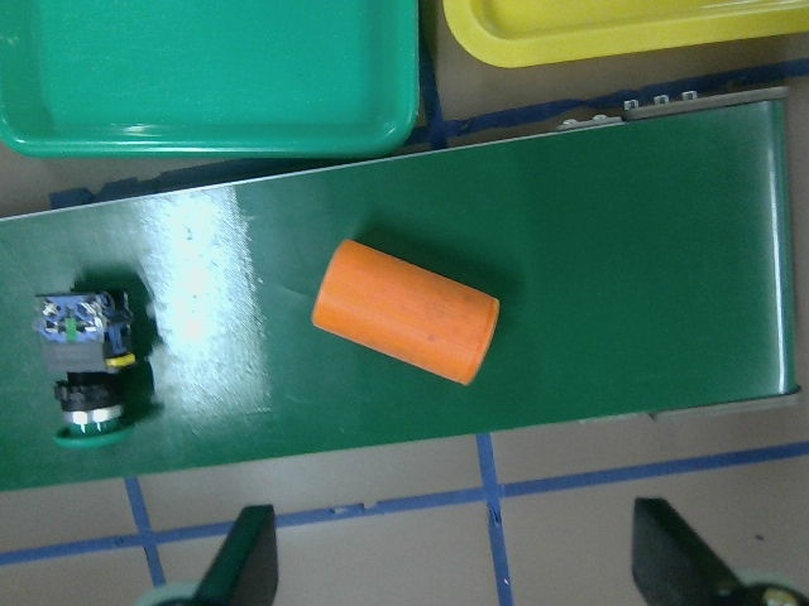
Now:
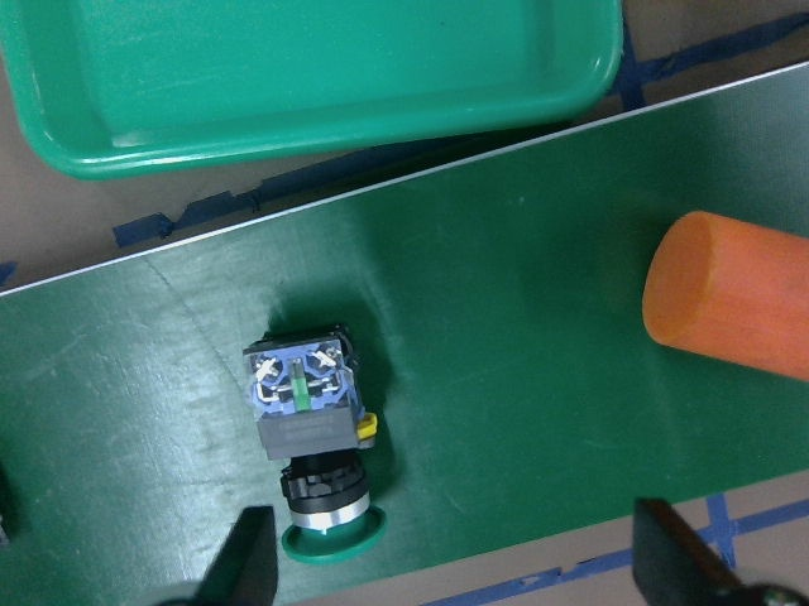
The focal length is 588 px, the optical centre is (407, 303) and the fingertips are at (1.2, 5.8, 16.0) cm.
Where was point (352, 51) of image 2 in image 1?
[231, 87]
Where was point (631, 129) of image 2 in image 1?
[376, 171]
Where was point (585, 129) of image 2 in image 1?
[352, 166]
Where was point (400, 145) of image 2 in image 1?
[263, 159]
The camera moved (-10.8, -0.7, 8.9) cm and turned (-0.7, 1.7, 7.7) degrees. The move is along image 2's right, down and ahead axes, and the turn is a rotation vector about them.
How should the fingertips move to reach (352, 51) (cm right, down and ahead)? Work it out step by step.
Same point in image 1: (231, 87)
Lens distortion: small
Corrected for the turn = (231, 87) rotated by (0.7, -1.7, -7.7) degrees = (183, 104)
Shift in x = 183 - 352 = -169 px
Pixels from centre = 183 - 407 = -224 px
Depth = (focal length · move right - pixels from centre · move ahead) / shift = (588 · (-10.8) - (-224) · 8.9) / (-169) = (-6350.4 - (-1993.6)) / (-169) = -4356.8 / (-169) = 25.8 cm
Right of the camera = (x - centre x) · depth / focal length = (352 - 407) · 25.8 / 588 = -2.4 cm
Down from the camera = (y - centre y) · depth / focal length = (51 - 303) · 25.8 / 588 = -11.1 cm
From the fingertips = (right, down, depth) - fingertips = (-2.4, -11.1, 25.8) - (1.2, 5.8, 16.0) = (-3.6, -16.9, 9.8) cm
Between the fingers? no
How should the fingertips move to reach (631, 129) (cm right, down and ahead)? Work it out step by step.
Same point in image 1: (376, 171)
Lens distortion: small
Corrected for the turn = (376, 171) rotated by (0.7, -1.7, -7.7) degrees = (340, 170)
Shift in x = 340 - 631 = -291 px
Pixels from centre = 340 - 407 = -67 px
Depth = (focal length · move right - pixels from centre · move ahead) / shift = (588 · (-10.8) - (-67) · 8.9) / (-291) = (-6350.4 - (-596.3)) / (-291) = -5754.1 / (-291) = 19.8 cm
Right of the camera = (x - centre x) · depth / focal length = (631 - 407) · 19.8 / 588 = 7.5 cm
Down from the camera = (y - centre y) · depth / focal length = (129 - 303) · 19.8 / 588 = -5.9 cm
From the fingertips = (right, down, depth) - fingertips = (7.5, -5.9, 19.8) - (1.2, 5.8, 16.0) = (6.3, -11.7, 3.8) cm
Between the fingers? no
